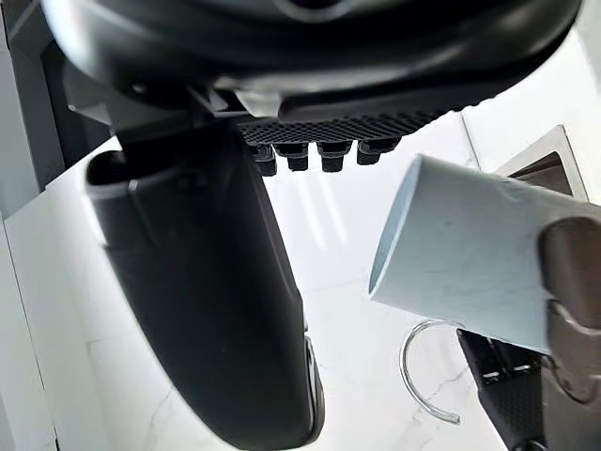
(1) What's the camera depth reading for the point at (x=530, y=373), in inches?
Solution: 7.0
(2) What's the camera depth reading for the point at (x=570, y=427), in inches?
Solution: 4.6
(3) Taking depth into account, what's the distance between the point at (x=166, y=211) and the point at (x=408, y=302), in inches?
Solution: 5.0
